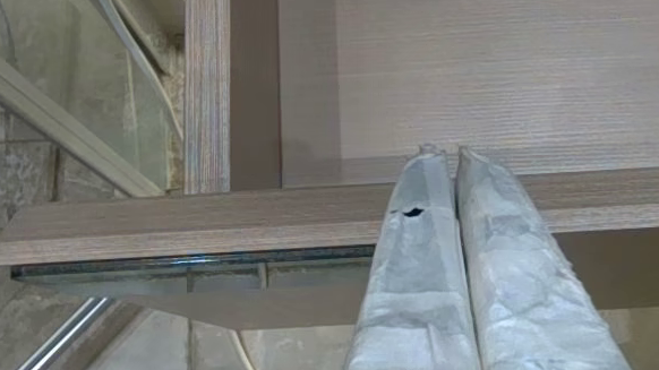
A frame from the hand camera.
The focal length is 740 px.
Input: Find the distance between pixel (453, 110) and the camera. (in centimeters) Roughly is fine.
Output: 38 cm
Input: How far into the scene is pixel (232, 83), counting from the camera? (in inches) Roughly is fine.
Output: 11 in
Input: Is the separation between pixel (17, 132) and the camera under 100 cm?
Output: yes
